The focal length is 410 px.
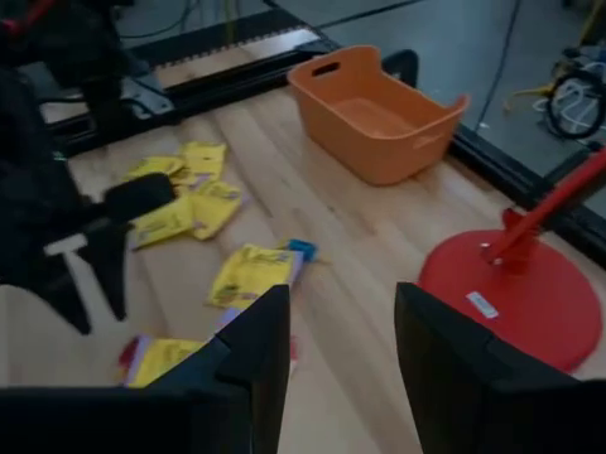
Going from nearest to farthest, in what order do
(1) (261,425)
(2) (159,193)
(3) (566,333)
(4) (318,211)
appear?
1. (1) (261,425)
2. (2) (159,193)
3. (3) (566,333)
4. (4) (318,211)

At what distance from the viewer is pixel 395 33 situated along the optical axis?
2700 mm

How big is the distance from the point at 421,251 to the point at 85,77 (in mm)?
461

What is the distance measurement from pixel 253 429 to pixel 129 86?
66.2 cm

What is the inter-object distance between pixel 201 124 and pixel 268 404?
578 mm

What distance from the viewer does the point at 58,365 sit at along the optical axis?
355 millimetres

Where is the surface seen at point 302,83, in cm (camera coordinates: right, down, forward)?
(-0.1, -19.0, 54.5)

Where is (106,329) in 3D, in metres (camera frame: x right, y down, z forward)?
(-0.184, 0.096, 0.377)

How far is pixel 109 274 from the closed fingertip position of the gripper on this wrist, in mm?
261

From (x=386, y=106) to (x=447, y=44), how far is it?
2.331m

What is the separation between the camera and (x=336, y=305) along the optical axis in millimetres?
383

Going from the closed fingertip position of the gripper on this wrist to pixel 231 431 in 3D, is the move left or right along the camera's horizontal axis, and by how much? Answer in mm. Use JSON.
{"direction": "left", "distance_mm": 17}

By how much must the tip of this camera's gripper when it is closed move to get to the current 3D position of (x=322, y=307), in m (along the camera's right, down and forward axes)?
(0.010, 0.056, 0.273)

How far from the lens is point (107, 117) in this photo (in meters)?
0.563

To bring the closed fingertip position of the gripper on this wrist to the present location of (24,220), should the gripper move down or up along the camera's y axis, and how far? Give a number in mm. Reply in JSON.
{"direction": "up", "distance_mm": 24}

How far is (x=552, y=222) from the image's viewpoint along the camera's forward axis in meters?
0.310

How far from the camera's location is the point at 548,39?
8.235ft

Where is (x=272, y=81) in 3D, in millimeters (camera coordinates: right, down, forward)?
(-50, -233, 655)

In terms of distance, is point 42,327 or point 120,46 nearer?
point 42,327

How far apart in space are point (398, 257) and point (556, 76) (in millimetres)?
2301

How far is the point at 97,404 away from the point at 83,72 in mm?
572

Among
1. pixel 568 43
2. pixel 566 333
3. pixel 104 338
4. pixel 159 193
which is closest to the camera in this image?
pixel 159 193

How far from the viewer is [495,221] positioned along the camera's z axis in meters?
0.443

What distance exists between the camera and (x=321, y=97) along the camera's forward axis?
577 mm

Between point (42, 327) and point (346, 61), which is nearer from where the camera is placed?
point (42, 327)

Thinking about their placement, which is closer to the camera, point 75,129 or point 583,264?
point 583,264

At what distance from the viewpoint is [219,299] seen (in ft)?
1.272
